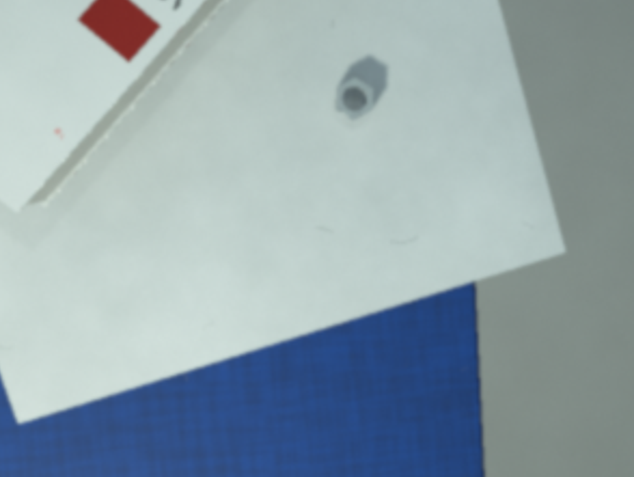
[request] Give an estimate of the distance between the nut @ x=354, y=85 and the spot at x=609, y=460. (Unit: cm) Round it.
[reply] Measured in 3D, the distance from the nut @ x=354, y=85 to the spot at x=609, y=460 is 111 cm.
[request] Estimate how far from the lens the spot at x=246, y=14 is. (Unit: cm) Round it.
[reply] The estimated depth of the spot at x=246, y=14 from the camera is 37 cm.
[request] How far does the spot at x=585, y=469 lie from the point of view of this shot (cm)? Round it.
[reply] The distance from the camera to the spot at x=585, y=469 is 129 cm.
